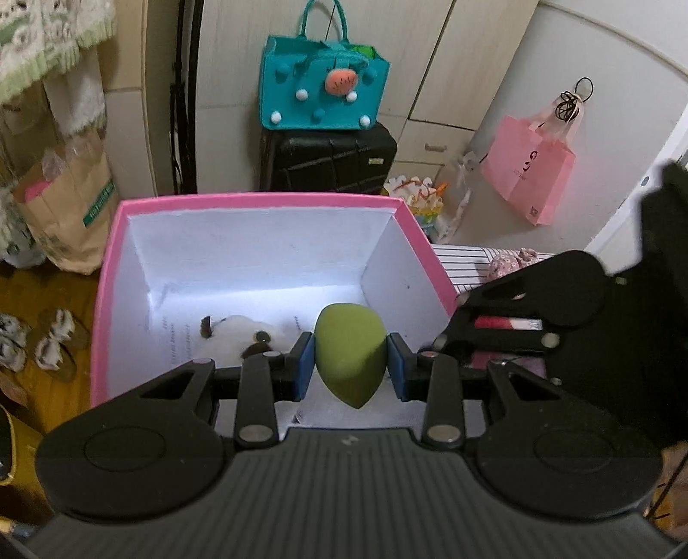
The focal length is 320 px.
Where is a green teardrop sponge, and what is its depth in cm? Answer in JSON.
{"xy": [349, 333], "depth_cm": 14.1}
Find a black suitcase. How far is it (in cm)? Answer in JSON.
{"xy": [297, 160], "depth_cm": 73.3}
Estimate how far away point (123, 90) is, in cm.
66.8
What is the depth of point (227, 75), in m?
0.68
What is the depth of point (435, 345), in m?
0.16
